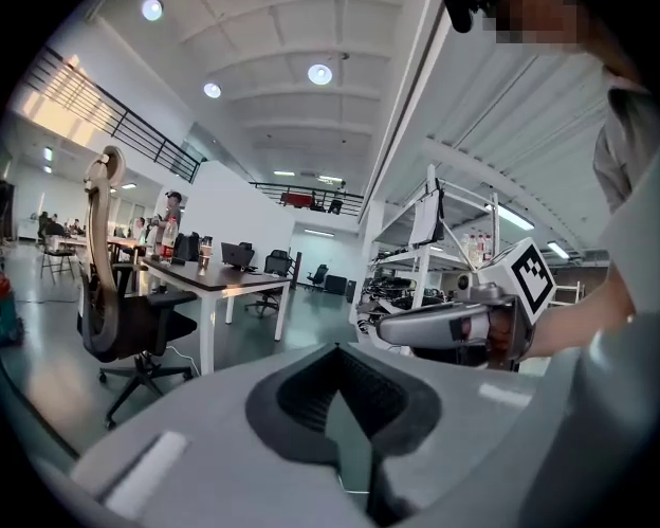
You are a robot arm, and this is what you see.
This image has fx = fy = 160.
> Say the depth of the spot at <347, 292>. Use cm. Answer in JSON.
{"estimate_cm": 607.2}
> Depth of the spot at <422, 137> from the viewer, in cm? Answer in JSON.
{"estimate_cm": 123.1}
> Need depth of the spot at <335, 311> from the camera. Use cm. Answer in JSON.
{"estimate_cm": 359.8}
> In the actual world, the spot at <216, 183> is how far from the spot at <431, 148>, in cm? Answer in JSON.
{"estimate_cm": 552.1}
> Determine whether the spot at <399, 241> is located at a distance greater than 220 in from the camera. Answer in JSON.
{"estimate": false}
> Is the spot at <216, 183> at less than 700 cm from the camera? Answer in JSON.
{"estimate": true}
